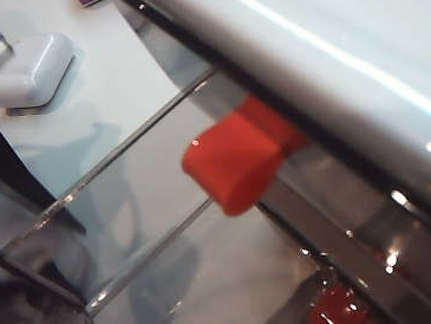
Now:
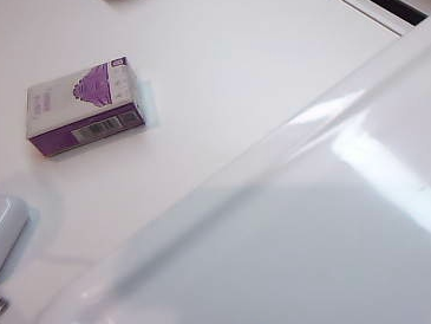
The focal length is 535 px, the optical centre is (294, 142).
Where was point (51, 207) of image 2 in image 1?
[94, 45]
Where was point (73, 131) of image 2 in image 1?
out of view
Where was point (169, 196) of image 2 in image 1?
hidden
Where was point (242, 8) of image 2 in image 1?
out of view
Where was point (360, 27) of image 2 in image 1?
out of view
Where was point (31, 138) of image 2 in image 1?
out of view
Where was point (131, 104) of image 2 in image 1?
out of view
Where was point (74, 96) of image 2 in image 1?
out of view
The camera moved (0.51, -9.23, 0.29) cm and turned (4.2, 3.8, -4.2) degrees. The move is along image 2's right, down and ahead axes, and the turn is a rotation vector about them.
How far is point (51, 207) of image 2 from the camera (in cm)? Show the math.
In image 1: (94, 45)
Lens distortion: small
Without the rotation = (94, 45) rotated by (-4.2, -3.8, 4.2) degrees = (62, 67)
Parallax in y = 67 - 207 = -140 px
Pixels from centre = 67 - 142 = -75 px
Depth = (focal length × move down - pixels from centre × move ahead) / parallax = (535 × (-9.23) - (-75) × 0.29) / (-140) = (-4938.05 - (-21.75)) / (-140) = -4916.3 / (-140) = 35.1 cm
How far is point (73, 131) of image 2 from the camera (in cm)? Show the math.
In image 1: out of view, so can't triangulate
Estimated depth ≈ 37.5 cm
